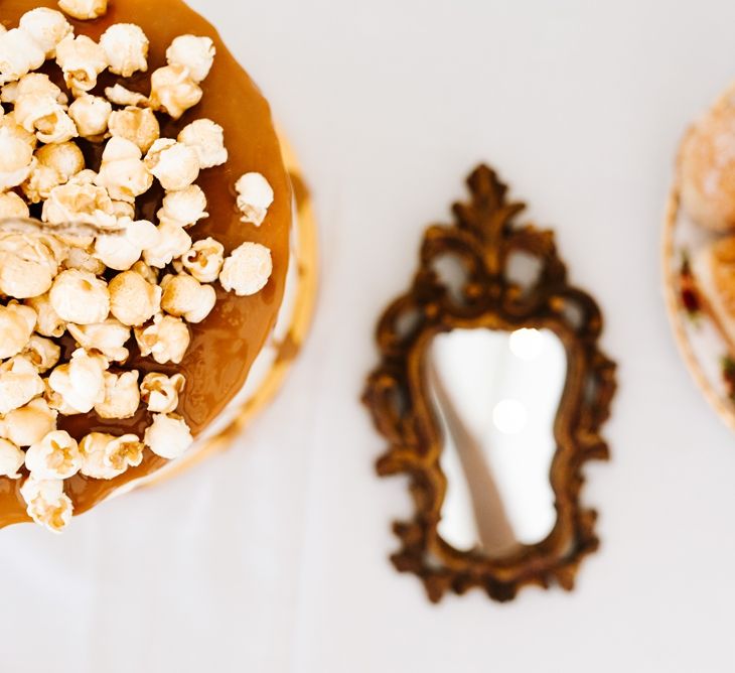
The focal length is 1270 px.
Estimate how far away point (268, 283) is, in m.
0.513
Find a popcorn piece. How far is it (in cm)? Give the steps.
Pixel: (80, 205)
Edges: (46, 200), (114, 209)
Size in the image = √((114 − 46)² + (209 − 200)²) = 69 px
True size ≈ 2.5 cm
Depth = focal length × true size ÷ size in the image = 1270 × 2.5 ÷ 69 = 46.0 cm
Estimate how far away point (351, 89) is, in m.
0.641
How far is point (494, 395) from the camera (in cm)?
63.0
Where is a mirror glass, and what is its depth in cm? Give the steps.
Pixel: (497, 433)
Edges: (495, 556), (497, 332)
Size in the image = √((497 − 495)² + (556 − 332)²) = 224 px
True size ≈ 11.0 cm
Depth = focal length × true size ÷ size in the image = 1270 × 11.0 ÷ 224 = 62.4 cm
